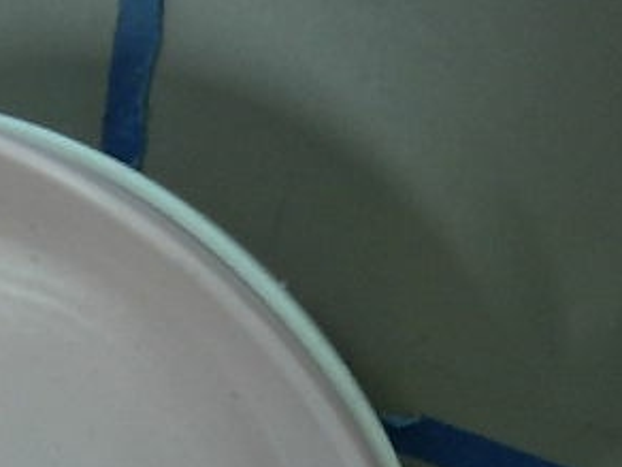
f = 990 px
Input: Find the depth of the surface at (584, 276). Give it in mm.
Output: About 172 mm.
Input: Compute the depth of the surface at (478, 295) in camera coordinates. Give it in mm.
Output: About 179 mm.
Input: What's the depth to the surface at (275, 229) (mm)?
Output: About 189 mm.
